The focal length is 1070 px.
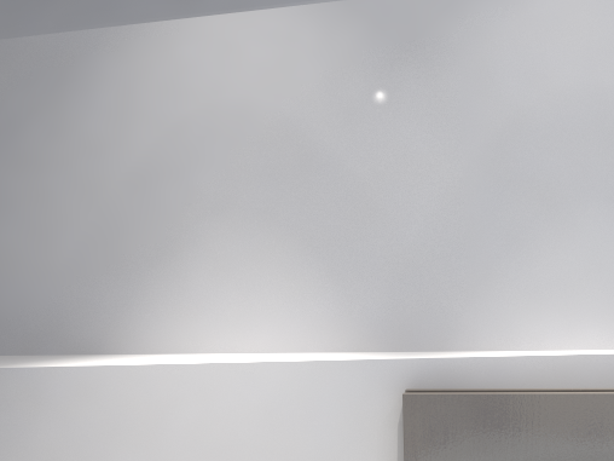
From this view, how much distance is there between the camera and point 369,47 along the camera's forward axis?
2.94m

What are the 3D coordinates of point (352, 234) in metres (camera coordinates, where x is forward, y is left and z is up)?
(2.96, -0.13, -0.01)

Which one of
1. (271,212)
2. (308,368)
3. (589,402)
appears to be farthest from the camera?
(271,212)

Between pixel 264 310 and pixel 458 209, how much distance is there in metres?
0.61

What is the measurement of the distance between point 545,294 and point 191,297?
979 millimetres

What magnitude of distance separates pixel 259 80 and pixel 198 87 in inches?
7.0

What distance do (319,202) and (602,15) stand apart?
922mm

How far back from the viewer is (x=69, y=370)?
2.87m

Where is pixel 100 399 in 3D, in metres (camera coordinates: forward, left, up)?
(2.86, 0.53, -0.44)

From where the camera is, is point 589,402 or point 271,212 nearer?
point 589,402

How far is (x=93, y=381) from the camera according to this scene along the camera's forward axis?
286 cm

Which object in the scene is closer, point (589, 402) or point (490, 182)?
point (589, 402)

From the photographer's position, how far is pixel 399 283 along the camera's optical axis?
2.93 meters

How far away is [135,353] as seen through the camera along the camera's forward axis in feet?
10.1

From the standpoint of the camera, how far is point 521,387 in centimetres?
277

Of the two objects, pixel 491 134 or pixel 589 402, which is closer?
pixel 589 402

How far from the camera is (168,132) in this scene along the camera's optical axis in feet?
10.0

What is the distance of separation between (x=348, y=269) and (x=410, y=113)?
1.51ft

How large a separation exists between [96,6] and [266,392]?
1211mm

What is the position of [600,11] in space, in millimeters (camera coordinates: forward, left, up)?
(2813, -788, 587)

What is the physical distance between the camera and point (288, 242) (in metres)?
2.99

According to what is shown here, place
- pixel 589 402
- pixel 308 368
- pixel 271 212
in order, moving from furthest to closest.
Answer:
pixel 271 212 > pixel 308 368 > pixel 589 402

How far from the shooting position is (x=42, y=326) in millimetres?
3138
